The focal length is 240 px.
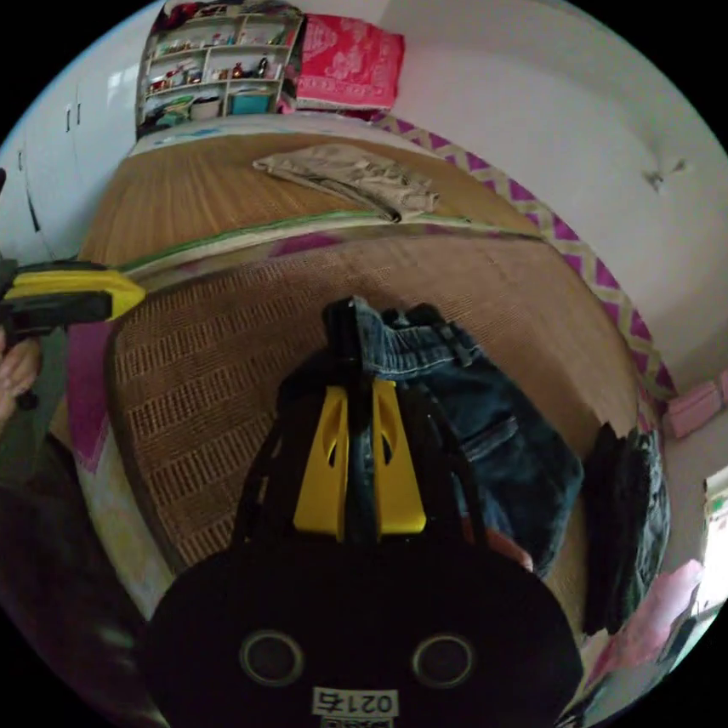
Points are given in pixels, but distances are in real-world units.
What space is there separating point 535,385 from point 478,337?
0.573ft

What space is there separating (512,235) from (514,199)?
1263 mm

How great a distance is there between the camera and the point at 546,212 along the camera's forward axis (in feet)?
5.072

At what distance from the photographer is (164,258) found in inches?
12.88

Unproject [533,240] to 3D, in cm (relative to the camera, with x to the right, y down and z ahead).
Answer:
(110.6, -82.3, 123.5)

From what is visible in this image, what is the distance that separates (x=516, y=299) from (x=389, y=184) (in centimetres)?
52.6

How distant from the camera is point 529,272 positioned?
0.812m

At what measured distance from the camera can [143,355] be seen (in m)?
0.239

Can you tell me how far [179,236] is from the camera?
373 millimetres

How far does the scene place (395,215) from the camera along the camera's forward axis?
23.84 inches

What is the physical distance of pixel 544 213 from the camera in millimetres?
1561

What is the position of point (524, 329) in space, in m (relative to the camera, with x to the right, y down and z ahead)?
(0.416, -0.095, 0.545)

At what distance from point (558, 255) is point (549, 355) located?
1.579 meters

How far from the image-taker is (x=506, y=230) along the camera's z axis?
3.354 ft

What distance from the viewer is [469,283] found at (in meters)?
0.548

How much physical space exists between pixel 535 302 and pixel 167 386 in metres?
0.949

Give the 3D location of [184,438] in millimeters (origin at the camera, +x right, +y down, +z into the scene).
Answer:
(-202, 81, 217)
